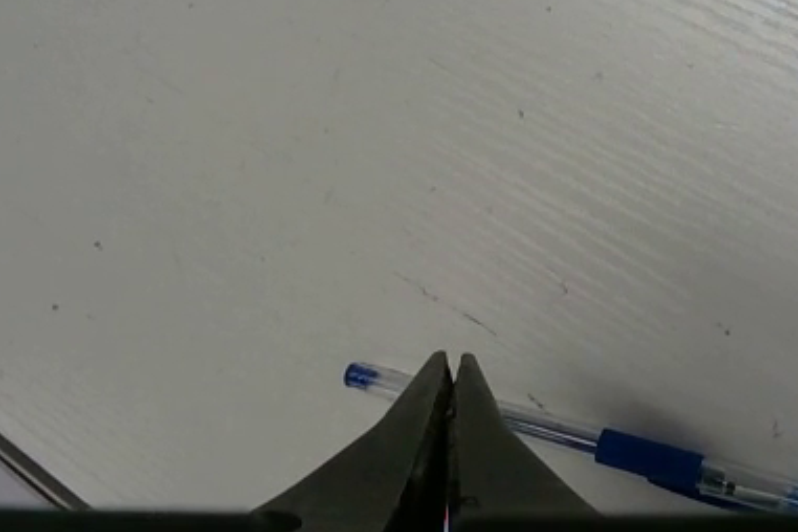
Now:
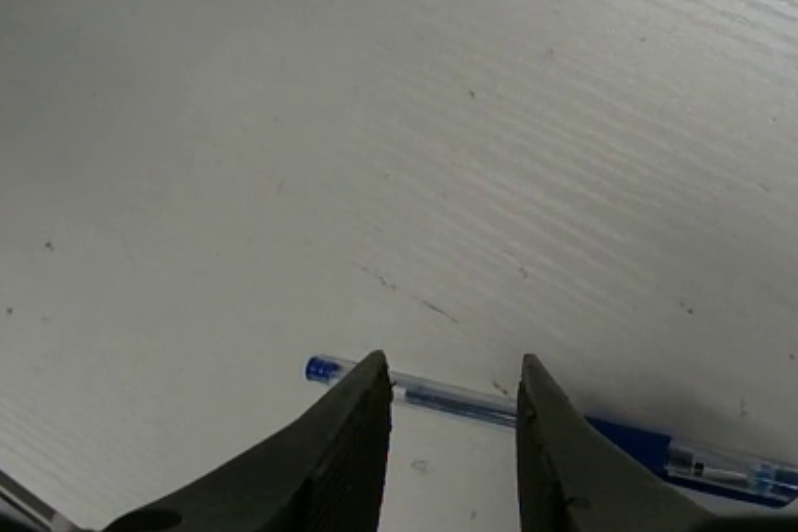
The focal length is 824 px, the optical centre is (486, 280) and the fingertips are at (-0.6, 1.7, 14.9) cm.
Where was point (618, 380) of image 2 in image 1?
[653, 397]
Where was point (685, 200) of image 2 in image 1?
[727, 223]
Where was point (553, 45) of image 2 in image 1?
[603, 68]
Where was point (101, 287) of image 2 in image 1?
[145, 288]
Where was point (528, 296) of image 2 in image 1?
[568, 311]
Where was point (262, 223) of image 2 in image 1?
[308, 230]
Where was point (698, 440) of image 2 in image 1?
[731, 460]
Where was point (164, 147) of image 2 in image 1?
[214, 154]
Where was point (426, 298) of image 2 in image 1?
[466, 310]
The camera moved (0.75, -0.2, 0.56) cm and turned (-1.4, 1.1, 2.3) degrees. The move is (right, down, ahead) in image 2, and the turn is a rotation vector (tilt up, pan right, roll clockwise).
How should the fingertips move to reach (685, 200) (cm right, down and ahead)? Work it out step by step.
Same point in image 1: (727, 223)
Lens distortion: small
With the camera's turn undone = (727, 223) rotated by (1.4, -1.1, -2.3) degrees = (708, 194)
Parallax in x = 708 − 685 = 23 px
Pixels from centre = 708 − 486 = 222 px
Depth = (focal length × move right − pixels from centre × move ahead) ÷ parallax = (824 × 0.75 − 222 × 0.56) ÷ 23 = (618 − 124.32) ÷ 23 = 493.68 ÷ 23 = 21.5 cm
Right of the camera = (x − centre x) × depth ÷ focal length = (685 − 486) × 21.5 ÷ 824 = 5.2 cm
Down from the camera = (y − centre y) × depth ÷ focal length = (200 − 280) × 21.5 ÷ 824 = -2.1 cm
Offset = (right, down, depth) − fingertips = (5.2, -2.1, 21.5) − (-0.6, 1.7, 14.9) = (5.8, -3.8, 6.6) cm
Between the fingers? no
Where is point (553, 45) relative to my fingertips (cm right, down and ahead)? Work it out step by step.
Same point in image 1: (603, 68)
Lens distortion: small
With the camera's turn undone = (603, 68) rotated by (1.4, -1.1, -2.3) degrees = (579, 43)
Parallax in x = 579 − 553 = 26 px
Pixels from centre = 579 − 486 = 93 px
Depth = (focal length × move right − pixels from centre × move ahead) ÷ parallax = (824 × 0.75 − 93 × 0.56) ÷ 26 = (618 − 52.08) ÷ 26 = 565.92 ÷ 26 = 21.8 cm
Right of the camera = (x − centre x) × depth ÷ focal length = (553 − 486) × 21.8 ÷ 824 = 1.8 cm
Down from the camera = (y − centre y) × depth ÷ focal length = (45 − 280) × 21.8 ÷ 824 = -6.2 cm
Offset = (right, down, depth) − fingertips = (1.8, -6.2, 21.8) − (-0.6, 1.7, 14.9) = (2.4, -7.9, 6.9) cm
Between the fingers? no
